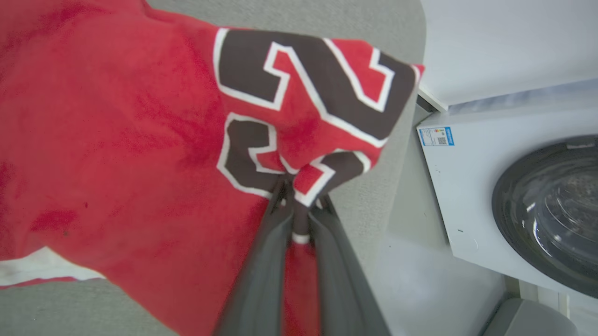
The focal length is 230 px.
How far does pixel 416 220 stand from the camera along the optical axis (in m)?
0.90

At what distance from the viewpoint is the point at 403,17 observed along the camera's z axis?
11.87 inches

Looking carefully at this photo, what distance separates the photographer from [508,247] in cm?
75.6

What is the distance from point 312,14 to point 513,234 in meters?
0.93

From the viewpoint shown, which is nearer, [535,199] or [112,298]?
[112,298]

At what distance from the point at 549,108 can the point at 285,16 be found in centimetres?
70.4

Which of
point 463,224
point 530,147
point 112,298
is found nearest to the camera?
point 112,298

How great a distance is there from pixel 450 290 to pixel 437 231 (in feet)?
0.81

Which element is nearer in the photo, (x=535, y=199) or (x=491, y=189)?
(x=535, y=199)

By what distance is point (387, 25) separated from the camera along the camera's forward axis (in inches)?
10.99

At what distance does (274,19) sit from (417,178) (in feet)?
2.90

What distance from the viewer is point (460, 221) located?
0.87m

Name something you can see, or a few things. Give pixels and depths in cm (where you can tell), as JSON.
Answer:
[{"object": "garment", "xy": [140, 140]}, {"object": "white front-loading washing machine", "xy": [514, 186], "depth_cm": 63.8}]

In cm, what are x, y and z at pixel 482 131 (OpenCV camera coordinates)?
(54.1, -9.6, 65.2)

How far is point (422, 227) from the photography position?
91.5 centimetres

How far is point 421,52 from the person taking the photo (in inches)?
13.00

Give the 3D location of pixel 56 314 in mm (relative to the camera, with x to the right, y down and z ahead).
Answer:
(-162, 101, 143)

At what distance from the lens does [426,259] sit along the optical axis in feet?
2.93
